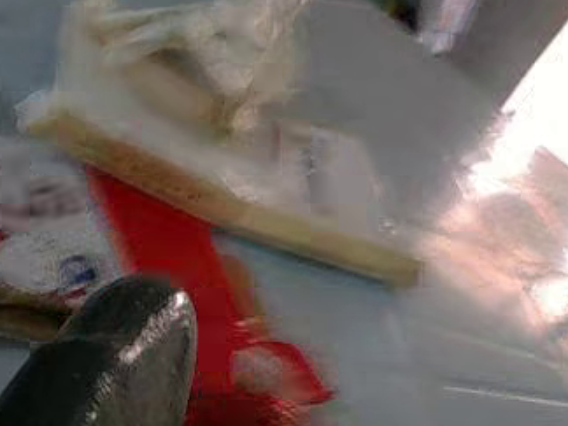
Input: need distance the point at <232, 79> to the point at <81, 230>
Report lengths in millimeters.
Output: 108 millimeters
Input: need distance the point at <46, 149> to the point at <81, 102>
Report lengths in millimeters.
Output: 19 millimeters
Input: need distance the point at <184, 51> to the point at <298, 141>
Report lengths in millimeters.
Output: 85 millimeters
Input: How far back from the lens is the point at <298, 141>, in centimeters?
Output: 35.2 centimeters
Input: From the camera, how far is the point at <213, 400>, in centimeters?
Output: 14.9 centimeters
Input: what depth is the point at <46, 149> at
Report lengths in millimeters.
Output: 244 millimeters
